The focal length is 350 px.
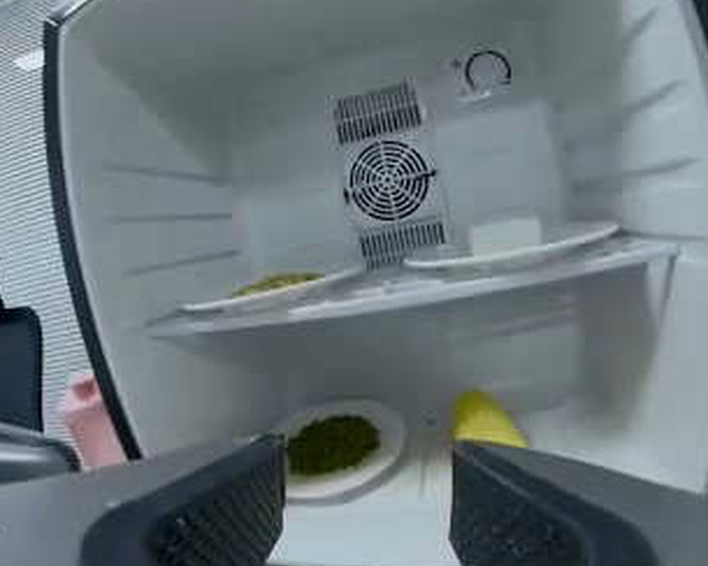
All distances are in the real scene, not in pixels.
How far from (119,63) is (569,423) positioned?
49.2 cm

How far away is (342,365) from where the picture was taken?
39.9 centimetres

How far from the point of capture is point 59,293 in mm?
826

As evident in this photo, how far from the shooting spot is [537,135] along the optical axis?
299 millimetres

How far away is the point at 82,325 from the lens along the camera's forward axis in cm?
21.2

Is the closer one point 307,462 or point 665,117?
point 665,117

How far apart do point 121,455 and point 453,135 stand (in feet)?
1.803

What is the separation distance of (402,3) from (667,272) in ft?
0.931

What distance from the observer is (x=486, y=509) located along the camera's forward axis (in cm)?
8.2

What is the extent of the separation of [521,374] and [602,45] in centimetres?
30.7

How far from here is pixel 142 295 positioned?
9.55 inches

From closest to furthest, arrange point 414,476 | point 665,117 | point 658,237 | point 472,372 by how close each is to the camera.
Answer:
point 665,117, point 658,237, point 414,476, point 472,372

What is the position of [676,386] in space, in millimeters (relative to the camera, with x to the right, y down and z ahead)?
(199, 66, 165)

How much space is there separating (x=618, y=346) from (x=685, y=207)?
142mm

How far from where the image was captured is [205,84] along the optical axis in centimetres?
30.7

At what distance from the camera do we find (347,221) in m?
0.368

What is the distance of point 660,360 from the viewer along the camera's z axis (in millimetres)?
182

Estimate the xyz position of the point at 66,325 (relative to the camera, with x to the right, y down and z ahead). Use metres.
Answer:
(-0.815, 0.126, 0.836)

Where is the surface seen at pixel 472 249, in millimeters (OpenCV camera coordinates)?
(84, -24, 240)

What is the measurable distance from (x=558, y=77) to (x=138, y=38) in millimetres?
348

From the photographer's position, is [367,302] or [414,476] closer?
[367,302]

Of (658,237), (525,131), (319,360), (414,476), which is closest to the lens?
(658,237)

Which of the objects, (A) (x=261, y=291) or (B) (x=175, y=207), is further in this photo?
(B) (x=175, y=207)
